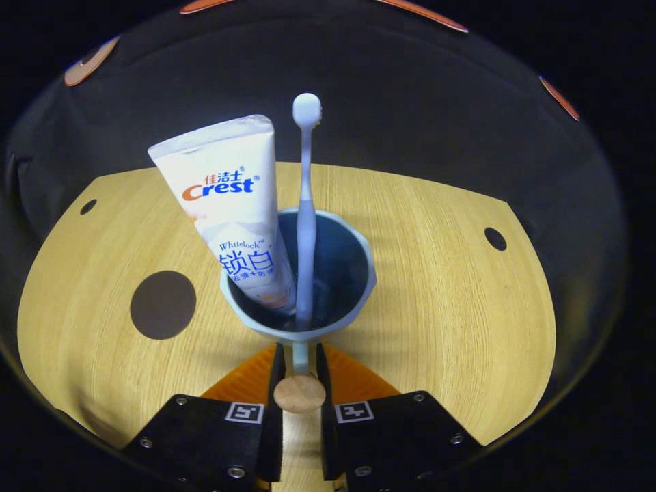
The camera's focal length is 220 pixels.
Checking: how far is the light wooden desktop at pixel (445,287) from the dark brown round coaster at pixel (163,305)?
11.9 inches

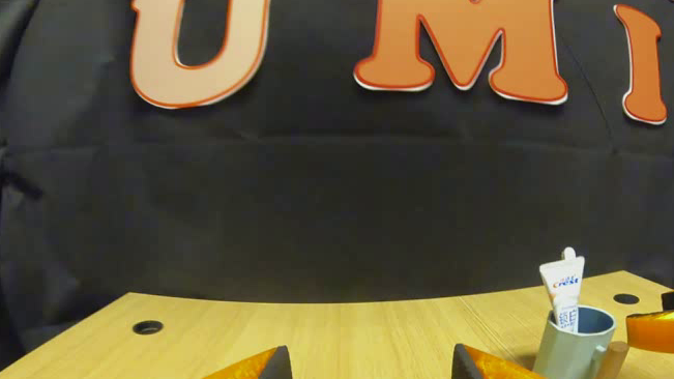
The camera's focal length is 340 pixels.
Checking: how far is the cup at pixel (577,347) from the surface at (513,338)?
8.8 inches

